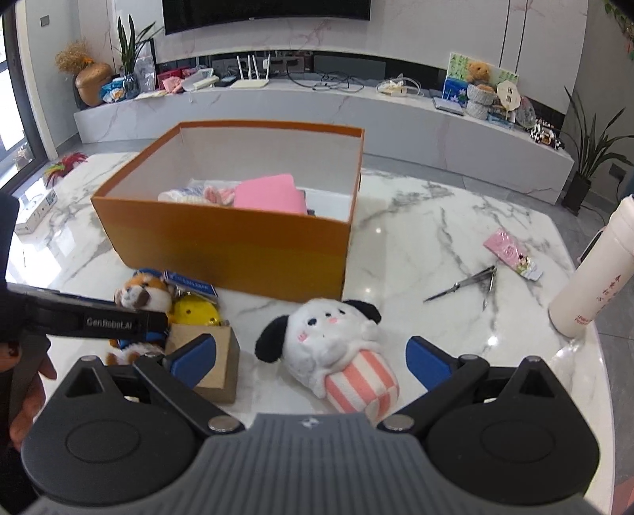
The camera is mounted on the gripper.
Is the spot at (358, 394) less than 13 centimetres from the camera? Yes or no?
No
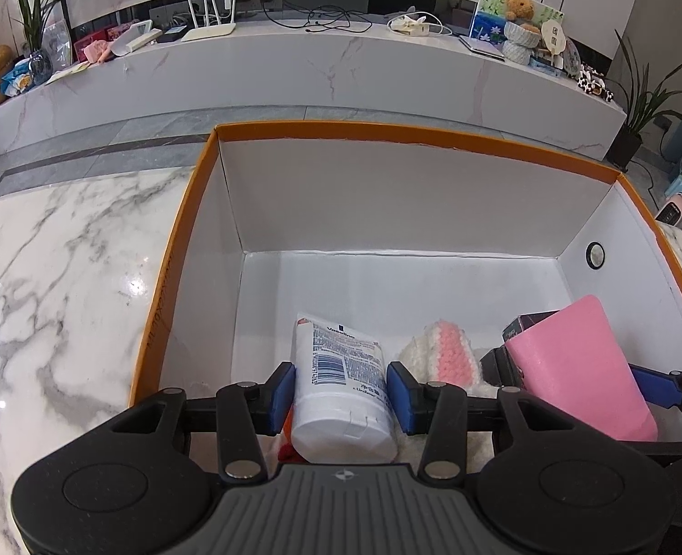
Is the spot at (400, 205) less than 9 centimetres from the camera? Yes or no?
No
